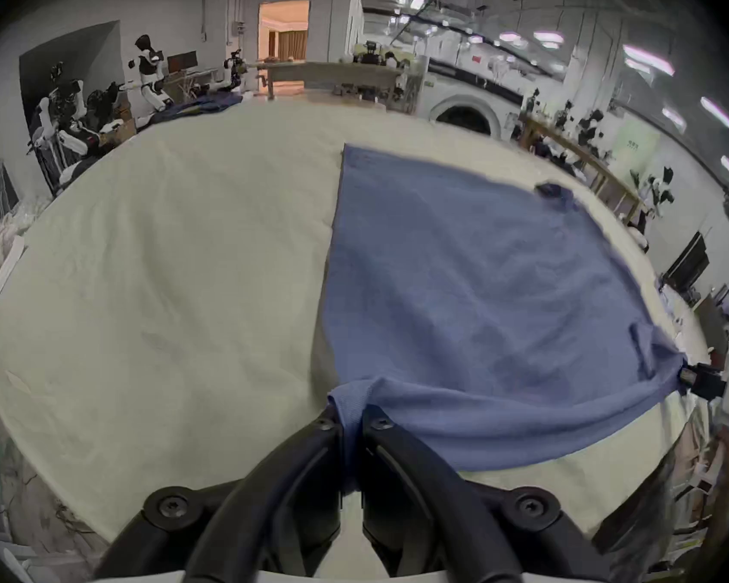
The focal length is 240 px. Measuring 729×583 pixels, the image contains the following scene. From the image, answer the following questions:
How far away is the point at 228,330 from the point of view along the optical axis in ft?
0.521

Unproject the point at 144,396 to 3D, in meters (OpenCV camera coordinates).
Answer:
(-0.150, 0.072, 0.111)

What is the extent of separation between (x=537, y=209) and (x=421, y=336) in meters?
0.377

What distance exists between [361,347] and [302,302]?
0.058 metres

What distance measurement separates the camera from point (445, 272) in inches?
9.05

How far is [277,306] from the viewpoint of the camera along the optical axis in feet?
0.592

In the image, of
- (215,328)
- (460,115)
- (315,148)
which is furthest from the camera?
(460,115)

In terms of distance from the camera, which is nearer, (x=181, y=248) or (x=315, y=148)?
(x=181, y=248)

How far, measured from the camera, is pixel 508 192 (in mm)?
370

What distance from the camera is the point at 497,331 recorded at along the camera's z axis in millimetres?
199

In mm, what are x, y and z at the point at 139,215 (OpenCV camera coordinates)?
(-283, -101, 214)

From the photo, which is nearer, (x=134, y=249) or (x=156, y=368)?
(x=156, y=368)

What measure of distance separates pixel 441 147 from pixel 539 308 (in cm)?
45.7

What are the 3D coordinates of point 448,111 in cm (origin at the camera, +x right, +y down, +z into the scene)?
(47.0, -97.7, 105.9)

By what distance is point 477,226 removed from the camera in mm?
282

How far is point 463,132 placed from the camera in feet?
2.389

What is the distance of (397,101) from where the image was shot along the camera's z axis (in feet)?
4.005

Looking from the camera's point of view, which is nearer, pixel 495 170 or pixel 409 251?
pixel 409 251

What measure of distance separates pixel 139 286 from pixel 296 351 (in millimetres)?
160

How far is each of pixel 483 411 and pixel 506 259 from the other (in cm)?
18.7

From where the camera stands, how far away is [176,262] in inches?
7.13

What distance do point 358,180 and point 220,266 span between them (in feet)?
0.698

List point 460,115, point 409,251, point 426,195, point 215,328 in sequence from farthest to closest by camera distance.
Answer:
point 460,115 > point 426,195 > point 409,251 > point 215,328
